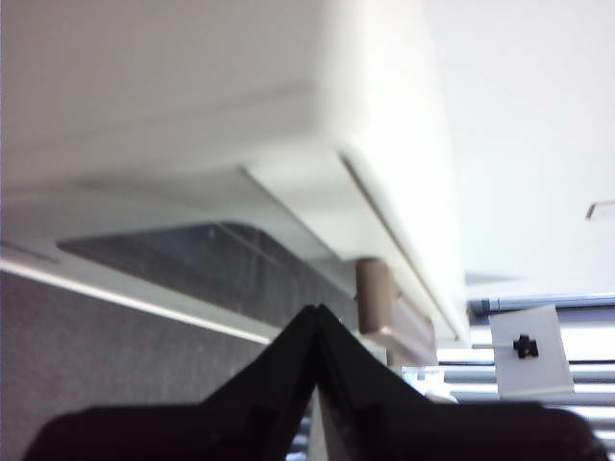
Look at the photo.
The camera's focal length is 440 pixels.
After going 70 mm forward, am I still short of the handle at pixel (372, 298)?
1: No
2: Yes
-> 1
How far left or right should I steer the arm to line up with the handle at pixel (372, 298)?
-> 19 mm right
